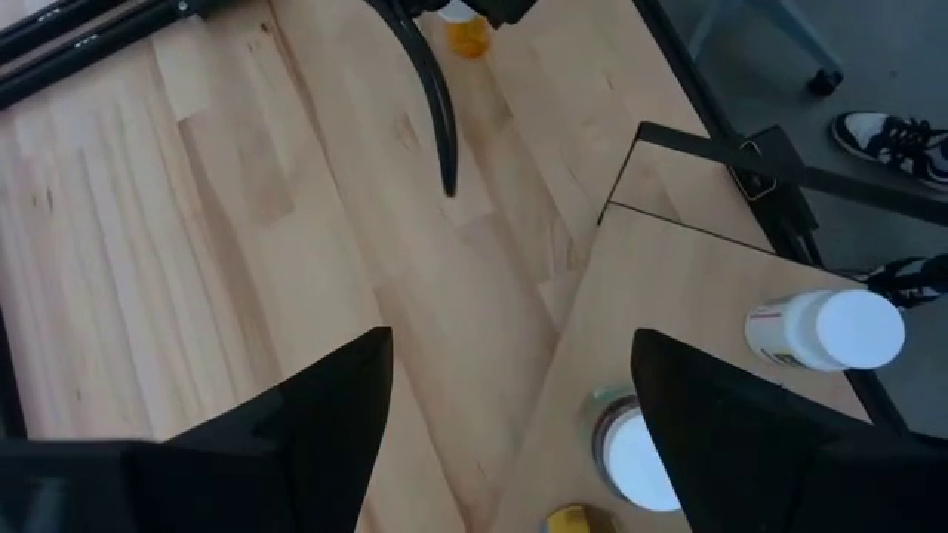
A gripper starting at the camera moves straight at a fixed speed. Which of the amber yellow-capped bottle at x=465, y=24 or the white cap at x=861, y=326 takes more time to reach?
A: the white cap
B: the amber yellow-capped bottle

B

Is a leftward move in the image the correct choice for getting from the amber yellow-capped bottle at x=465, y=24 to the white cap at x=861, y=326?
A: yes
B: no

B

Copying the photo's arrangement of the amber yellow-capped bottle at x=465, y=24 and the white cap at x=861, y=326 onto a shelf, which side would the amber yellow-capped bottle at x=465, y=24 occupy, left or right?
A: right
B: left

B

